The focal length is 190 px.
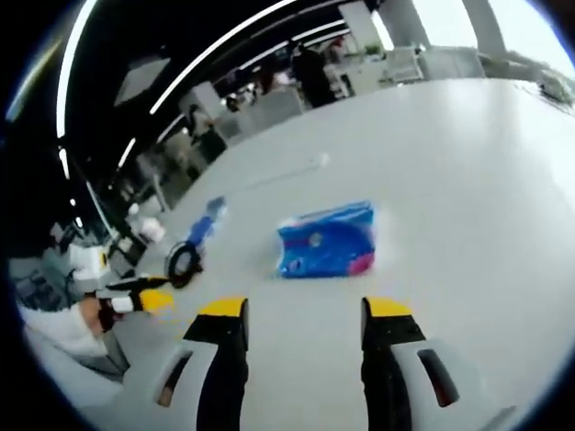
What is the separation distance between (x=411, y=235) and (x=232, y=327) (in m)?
0.21

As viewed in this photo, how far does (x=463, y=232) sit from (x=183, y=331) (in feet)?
1.44

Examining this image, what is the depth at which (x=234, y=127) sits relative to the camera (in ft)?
8.13

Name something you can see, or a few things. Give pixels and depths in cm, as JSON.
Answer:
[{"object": "blue tissue pack", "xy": [328, 242], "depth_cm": 24.1}]

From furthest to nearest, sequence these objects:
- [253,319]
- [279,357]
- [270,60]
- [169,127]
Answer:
[169,127] → [270,60] → [253,319] → [279,357]

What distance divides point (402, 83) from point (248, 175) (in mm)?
2980

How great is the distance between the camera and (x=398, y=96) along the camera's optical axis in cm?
55.4

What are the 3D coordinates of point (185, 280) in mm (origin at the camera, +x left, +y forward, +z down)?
(210, 341, 133)

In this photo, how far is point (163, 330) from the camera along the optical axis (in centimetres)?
27.9

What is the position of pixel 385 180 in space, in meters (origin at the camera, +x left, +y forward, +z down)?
(-0.159, 0.286, -0.057)

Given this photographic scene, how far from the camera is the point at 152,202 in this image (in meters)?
1.79

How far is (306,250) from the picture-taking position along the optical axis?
0.829ft

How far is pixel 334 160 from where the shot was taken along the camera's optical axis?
408 millimetres

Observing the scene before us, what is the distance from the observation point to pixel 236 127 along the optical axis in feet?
8.12

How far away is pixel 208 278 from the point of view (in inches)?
12.90

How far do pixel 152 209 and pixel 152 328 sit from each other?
1.94m

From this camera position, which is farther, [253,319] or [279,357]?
[253,319]

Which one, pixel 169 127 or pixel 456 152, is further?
pixel 169 127
